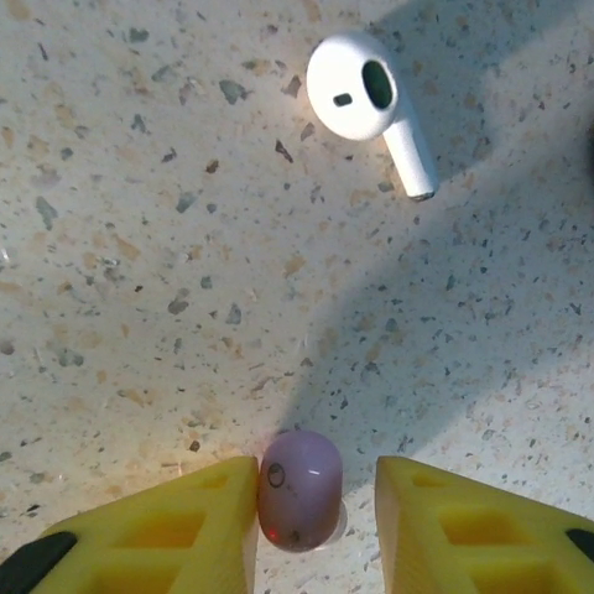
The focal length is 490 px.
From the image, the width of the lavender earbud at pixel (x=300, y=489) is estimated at 15 mm.
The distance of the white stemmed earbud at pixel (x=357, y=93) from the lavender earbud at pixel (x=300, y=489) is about 64 mm.
